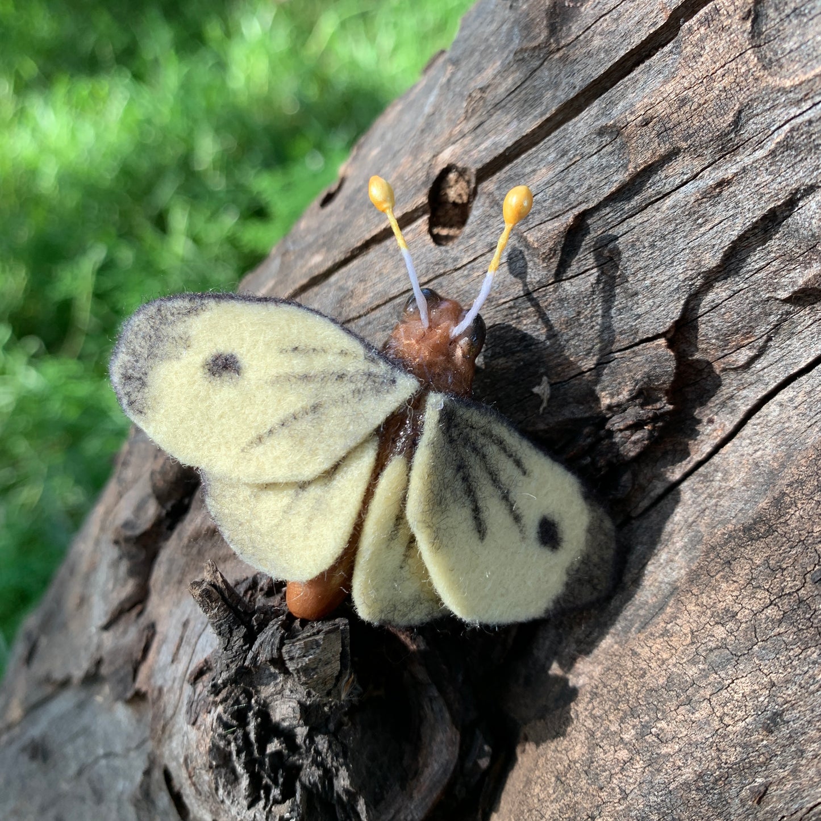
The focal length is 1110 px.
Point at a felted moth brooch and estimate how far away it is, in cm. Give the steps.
Location: (357, 452)
Edge pixels: (127, 324), (570, 567)
Size in the image = √((570 - 127)² + (567 - 324)²) = 505 px
True size ≈ 6.1 cm
Distance from the camera = focal length · true size / size in the image = 1110 · 6.1 / 505 = 13.4 cm
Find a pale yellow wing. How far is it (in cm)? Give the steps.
Location: (253, 385)
Edge pixels: (112, 363), (396, 407)
Size in the image = √((396 - 112)² + (407 - 363)²) = 287 px
True size ≈ 3.4 cm
Distance from the camera = focal length · true size / size in the image = 1110 · 3.4 / 287 = 13.1 cm
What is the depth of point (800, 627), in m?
0.132
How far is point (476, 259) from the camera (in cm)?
15.0
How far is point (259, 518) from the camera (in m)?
0.134
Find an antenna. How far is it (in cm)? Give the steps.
Location: (512, 217)
Edge pixels: (453, 338), (525, 186)
Size in the image = √((525 - 453)² + (338 - 186)²) = 168 px
True size ≈ 2.0 cm
Distance from the camera = focal length · true size / size in the image = 1110 · 2.0 / 168 = 13.2 cm
